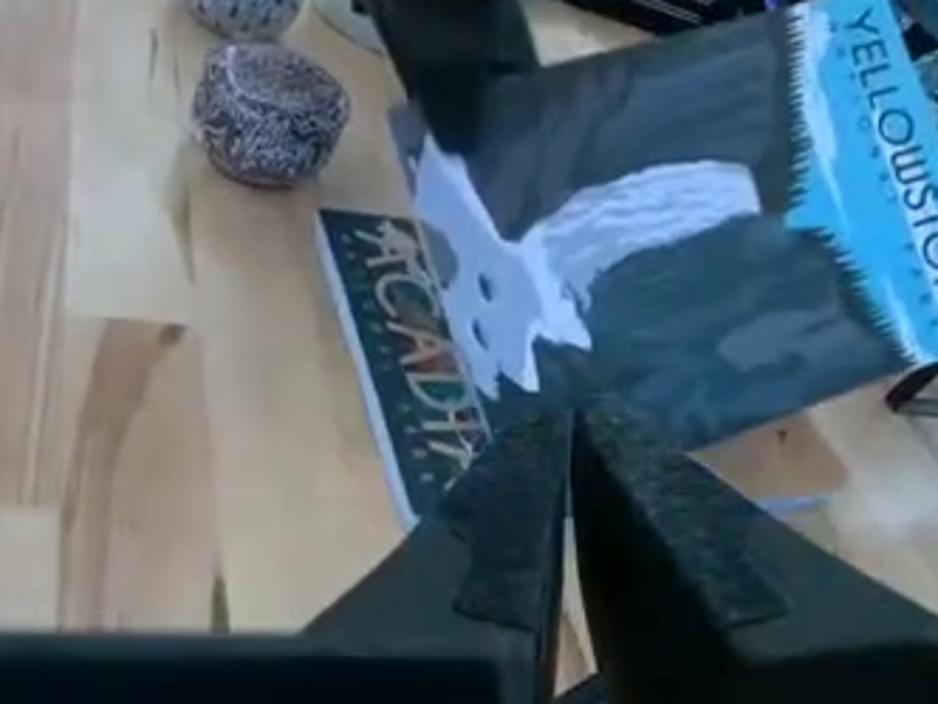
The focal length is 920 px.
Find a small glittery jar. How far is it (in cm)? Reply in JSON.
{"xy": [272, 103], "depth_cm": 36.4}
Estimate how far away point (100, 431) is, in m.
0.27
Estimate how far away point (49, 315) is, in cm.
29.2
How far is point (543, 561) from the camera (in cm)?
6.6
